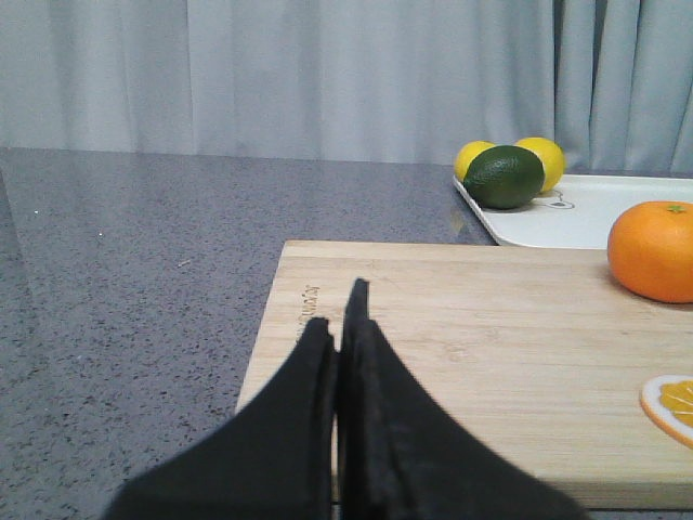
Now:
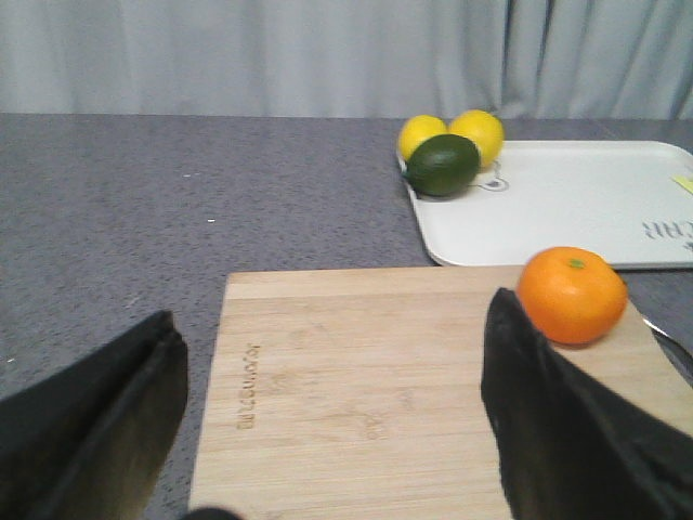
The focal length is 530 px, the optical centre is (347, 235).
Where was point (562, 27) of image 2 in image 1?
[612, 77]
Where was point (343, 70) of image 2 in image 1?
[397, 115]
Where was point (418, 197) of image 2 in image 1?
[480, 206]
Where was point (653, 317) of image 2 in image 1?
out of view
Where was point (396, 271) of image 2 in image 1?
[464, 247]
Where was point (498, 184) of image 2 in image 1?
[563, 204]
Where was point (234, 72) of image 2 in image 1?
[292, 114]
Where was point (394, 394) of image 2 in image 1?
[476, 329]
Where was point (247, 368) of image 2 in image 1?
[306, 302]
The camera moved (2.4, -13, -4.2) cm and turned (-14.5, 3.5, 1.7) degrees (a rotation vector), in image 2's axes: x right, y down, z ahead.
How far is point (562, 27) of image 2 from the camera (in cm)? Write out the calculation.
In image 1: (612, 77)
Lens distortion: small
Without the rotation = (612, 77) rotated by (14.5, -3.5, -1.7) degrees = (594, -86)
Shift in y = -86 - 27 = -113 px
Pixels from centre = -86 - 235 = -321 px
Depth = (focal length * move down - pixels from centre * move ahead) / shift = (530 * (-13) - (-321) * (-4.2)) / (-113) = (-6890 - 1348.2) / (-113) = -8238.2 / (-113) = 72.9 cm
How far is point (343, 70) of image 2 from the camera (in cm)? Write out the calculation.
In image 1: (397, 115)
Lens distortion: small
Without the rotation = (397, 115) rotated by (14.5, -3.5, -1.7) degrees = (362, -38)
Shift in y = -38 - 70 = -108 px
Pixels from centre = -38 - 235 = -273 px
Depth = (focal length * move down - pixels from centre * move ahead) / shift = (530 * (-13) - (-273) * (-4.2)) / (-108) = (-6890 - 1146.6) / (-108) = -8036.6 / (-108) = 74.4 cm
